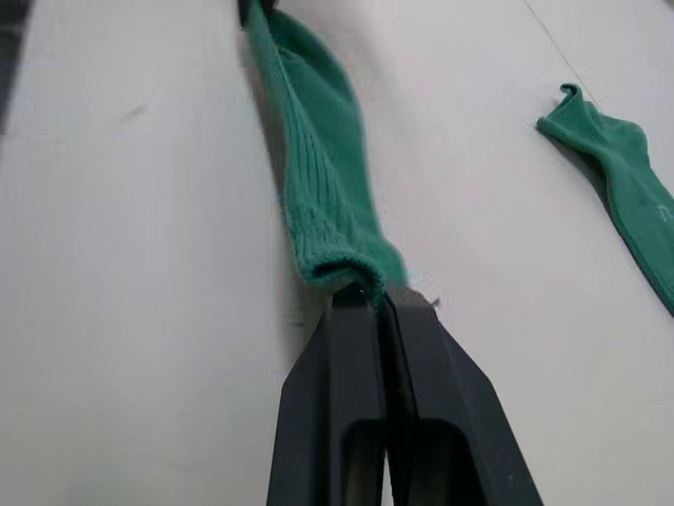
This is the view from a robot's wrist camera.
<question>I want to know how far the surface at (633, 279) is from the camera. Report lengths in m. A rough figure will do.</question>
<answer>0.25 m</answer>
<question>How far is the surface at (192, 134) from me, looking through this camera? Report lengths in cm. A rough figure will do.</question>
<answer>19 cm</answer>
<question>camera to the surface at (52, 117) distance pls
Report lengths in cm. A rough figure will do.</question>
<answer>17 cm</answer>
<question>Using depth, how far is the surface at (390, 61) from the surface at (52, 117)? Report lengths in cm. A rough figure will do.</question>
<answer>20 cm</answer>
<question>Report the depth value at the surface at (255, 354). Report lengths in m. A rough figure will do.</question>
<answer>0.15 m</answer>
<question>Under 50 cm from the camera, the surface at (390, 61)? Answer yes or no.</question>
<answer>yes</answer>
